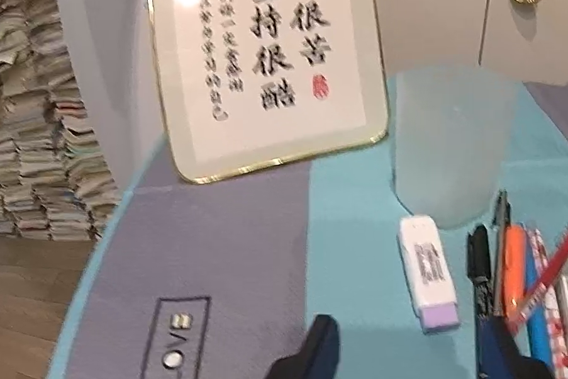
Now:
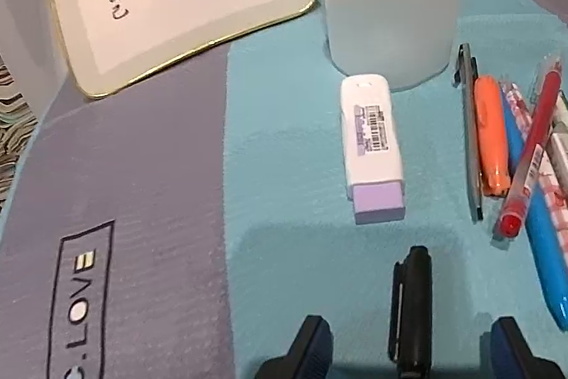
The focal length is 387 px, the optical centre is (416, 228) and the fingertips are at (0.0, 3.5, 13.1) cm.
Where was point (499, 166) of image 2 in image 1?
[515, 300]
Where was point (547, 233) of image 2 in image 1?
[544, 354]
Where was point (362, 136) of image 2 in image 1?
[424, 269]
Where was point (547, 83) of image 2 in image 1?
out of view
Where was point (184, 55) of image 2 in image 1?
[272, 162]
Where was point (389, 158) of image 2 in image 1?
[446, 287]
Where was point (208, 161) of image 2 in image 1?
[295, 267]
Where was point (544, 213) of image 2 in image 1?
[544, 338]
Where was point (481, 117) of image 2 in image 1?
[507, 260]
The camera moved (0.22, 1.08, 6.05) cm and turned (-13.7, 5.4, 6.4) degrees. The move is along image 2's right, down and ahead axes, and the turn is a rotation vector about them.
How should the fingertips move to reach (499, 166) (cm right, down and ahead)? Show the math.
In image 1: (515, 300)
Lens distortion: too large to triangulate
Depth by eye ≈ 16.6 cm
Right of the camera = (x - centre x) × depth / focal length = (499 - 416) × 16.6 / 387 = 3.6 cm
Down from the camera = (y - centre y) × depth / focal length = (166 - 228) × 16.6 / 387 = -2.7 cm
From the fingertips = (right, down, depth) - fingertips = (3.6, -2.7, 16.6) - (0.0, 3.5, 13.1) = (3.6, -6.2, 3.5) cm
Is that point where the fingertips would close? no
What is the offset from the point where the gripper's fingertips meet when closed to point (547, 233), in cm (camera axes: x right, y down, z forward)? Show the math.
In image 1: (544, 354)
Lens distortion: too large to triangulate
Depth by eye ≈ 15.2 cm
Right of the camera ≈ 5.4 cm
Down from the camera ≈ 0.2 cm
From the fingertips = (right, down, depth) - fingertips = (5.4, 0.2, 15.2) - (0.0, 3.5, 13.1) = (5.4, -3.3, 2.1) cm
Is that point where the fingertips would close? no
